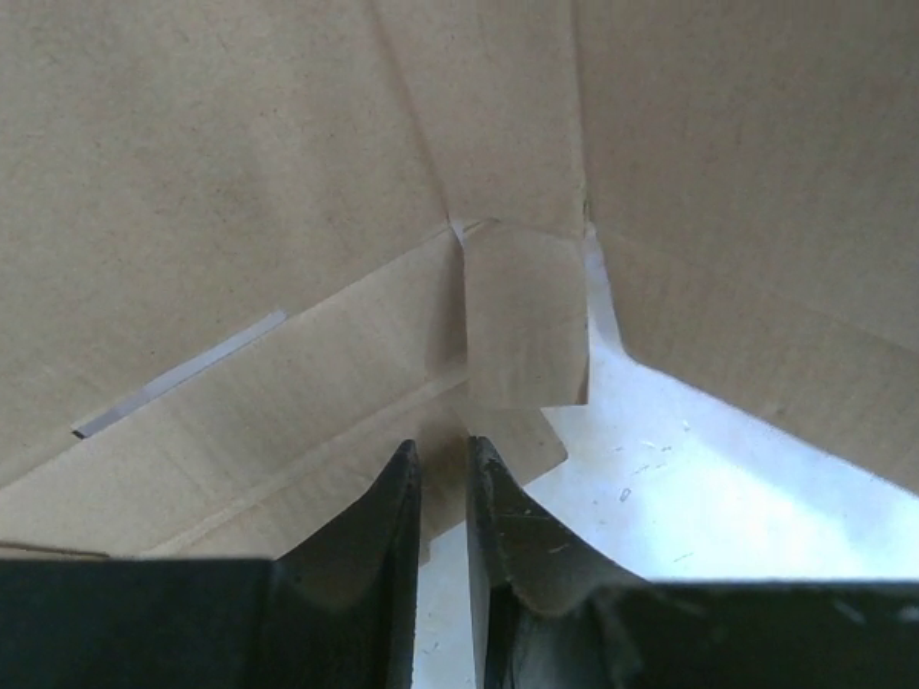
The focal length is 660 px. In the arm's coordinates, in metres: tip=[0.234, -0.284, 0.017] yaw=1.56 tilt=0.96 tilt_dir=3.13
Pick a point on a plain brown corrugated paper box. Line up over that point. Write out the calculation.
Plain brown corrugated paper box: at (100, 179)
Spot straight below the gripper: (447, 452)
Offset right in the picture ≈ -0.055 m
Offset up in the picture ≈ 0.043 m
Picture right, in the arm's axes = (cos(yaw), sin(yaw)) = (cos(1.56), sin(1.56)) = (0.011, 1.000)
Picture up, in the arm's axes = (-sin(yaw), cos(yaw)) = (-1.000, 0.011)
Move = offset right × picture right + offset up × picture up = -0.055 × (0.011, 1.000) + 0.043 × (-1.000, 0.011) = (-0.044, -0.055) m
Target = tip + move = (0.234, -0.284) + (-0.044, -0.055) = (0.190, -0.339) m
Distance to move = √((-0.044)² + (-0.055)²) = 0.070 m
Lined up to begin with (within 0.02 m)? 0.070 ≥ 0.02, so no
